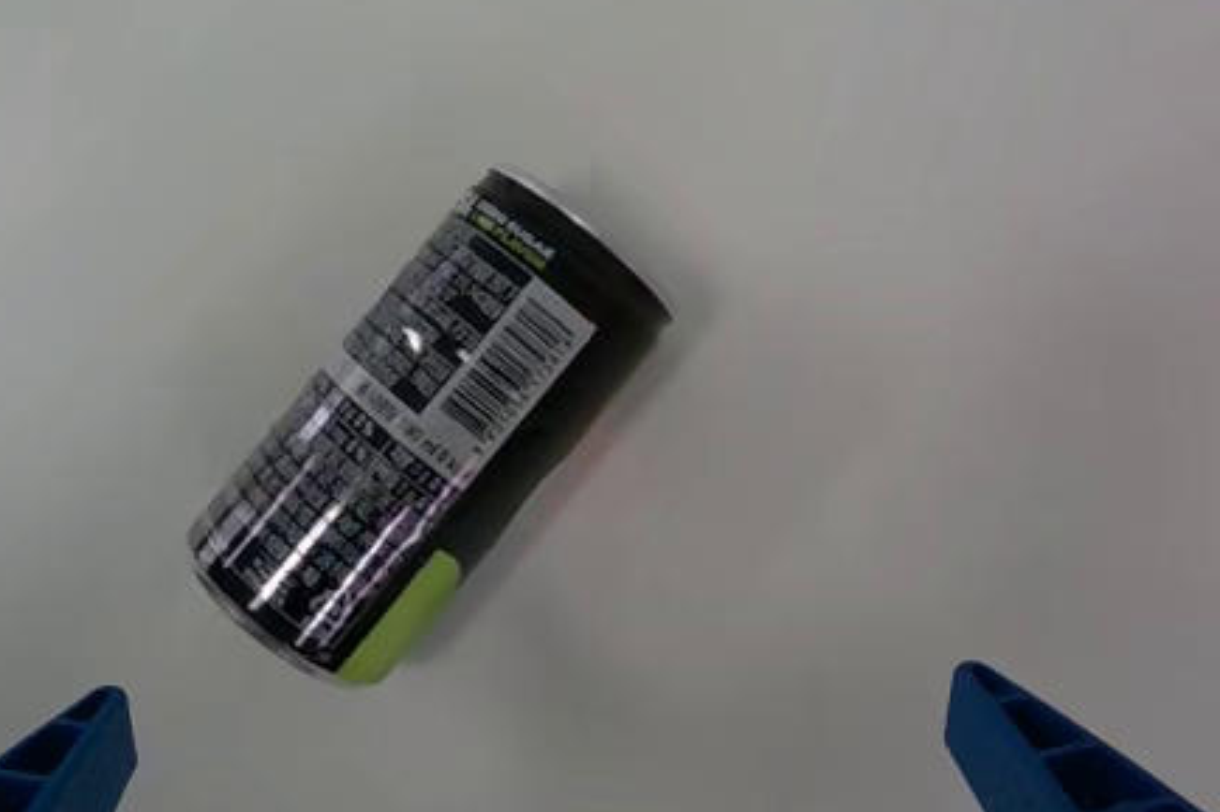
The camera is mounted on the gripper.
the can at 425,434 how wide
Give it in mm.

Best guess: 48 mm.

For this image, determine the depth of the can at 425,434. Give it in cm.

I'd estimate 21.4 cm.

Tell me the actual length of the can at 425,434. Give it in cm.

Around 10.3 cm, longest side.

